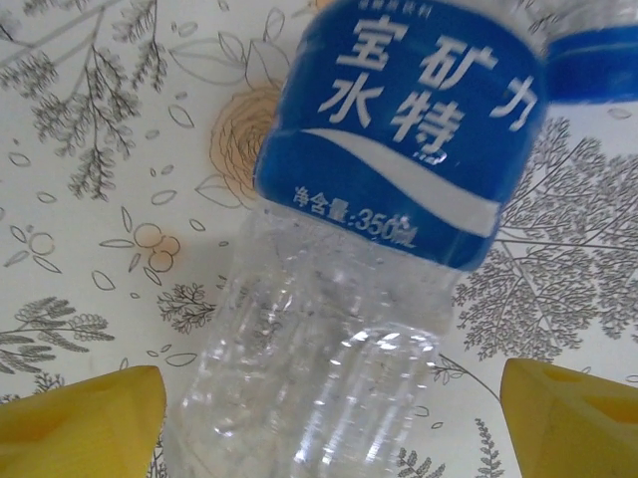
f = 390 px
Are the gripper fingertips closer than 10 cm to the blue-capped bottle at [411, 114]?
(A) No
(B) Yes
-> (B)
